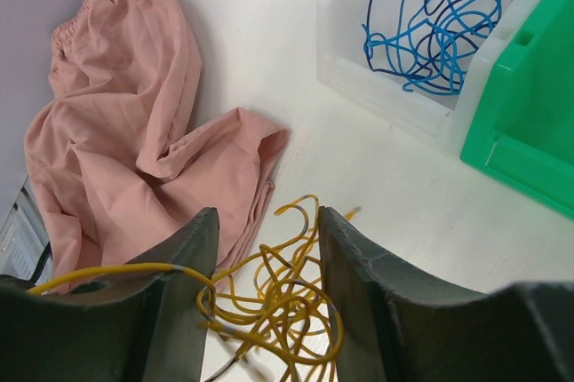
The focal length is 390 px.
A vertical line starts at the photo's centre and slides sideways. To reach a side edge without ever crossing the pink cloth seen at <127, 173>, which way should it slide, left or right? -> right
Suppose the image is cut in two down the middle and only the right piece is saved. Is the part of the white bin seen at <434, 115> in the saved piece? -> yes
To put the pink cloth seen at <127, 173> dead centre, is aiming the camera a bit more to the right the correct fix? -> no
